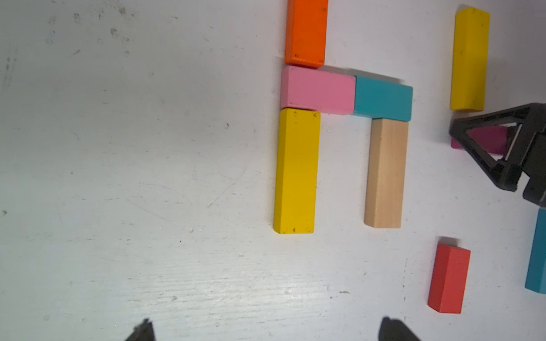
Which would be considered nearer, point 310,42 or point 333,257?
point 310,42

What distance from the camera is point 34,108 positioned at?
182 millimetres

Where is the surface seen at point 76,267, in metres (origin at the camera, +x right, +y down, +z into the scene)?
(-0.128, 0.059, 0.195)

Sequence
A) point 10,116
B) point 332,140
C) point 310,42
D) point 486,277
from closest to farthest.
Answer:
point 10,116
point 310,42
point 332,140
point 486,277

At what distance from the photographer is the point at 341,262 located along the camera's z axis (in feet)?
0.858

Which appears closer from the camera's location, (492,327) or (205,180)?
(205,180)

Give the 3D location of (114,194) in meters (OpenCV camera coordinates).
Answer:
(-0.105, 0.015, 0.200)

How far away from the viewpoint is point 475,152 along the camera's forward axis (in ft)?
0.891

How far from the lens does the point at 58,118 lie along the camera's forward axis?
18.7cm

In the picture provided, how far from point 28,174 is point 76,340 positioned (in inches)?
4.16

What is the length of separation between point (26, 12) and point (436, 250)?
0.371 m

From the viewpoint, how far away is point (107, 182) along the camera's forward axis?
0.649 feet

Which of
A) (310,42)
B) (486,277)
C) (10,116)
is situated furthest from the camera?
(486,277)

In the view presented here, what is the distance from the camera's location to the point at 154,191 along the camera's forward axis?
207mm

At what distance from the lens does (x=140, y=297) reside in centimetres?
20.9

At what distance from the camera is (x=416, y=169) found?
0.929 ft

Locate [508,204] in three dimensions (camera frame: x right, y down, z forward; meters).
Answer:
(0.261, 0.035, 0.330)

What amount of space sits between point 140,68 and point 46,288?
0.145 metres

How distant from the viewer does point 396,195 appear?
26.1cm

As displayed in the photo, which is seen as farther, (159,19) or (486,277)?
(486,277)

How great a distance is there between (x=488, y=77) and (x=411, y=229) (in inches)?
6.73

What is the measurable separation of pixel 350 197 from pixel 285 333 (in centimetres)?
11.9

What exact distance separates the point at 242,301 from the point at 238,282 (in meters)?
0.015
